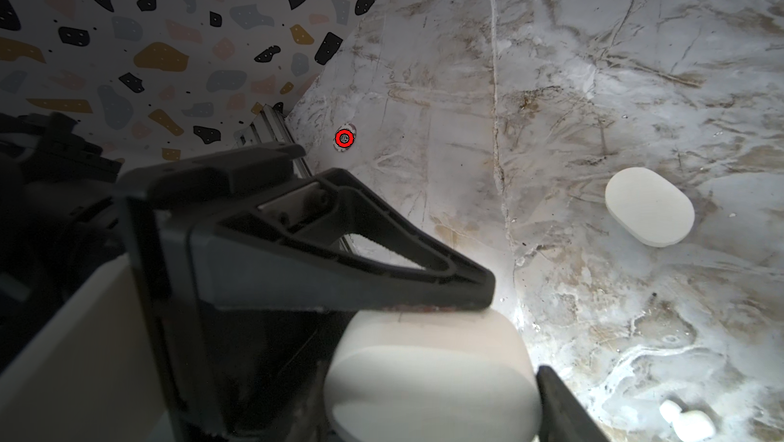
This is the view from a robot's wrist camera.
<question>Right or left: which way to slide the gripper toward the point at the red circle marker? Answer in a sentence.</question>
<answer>Compared with the jaws, the point at the red circle marker is off to the left.</answer>
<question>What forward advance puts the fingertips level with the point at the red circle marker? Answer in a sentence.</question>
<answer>The point at the red circle marker lies ahead of the gripper tips, along the gripper axis, by 38.3cm.</answer>
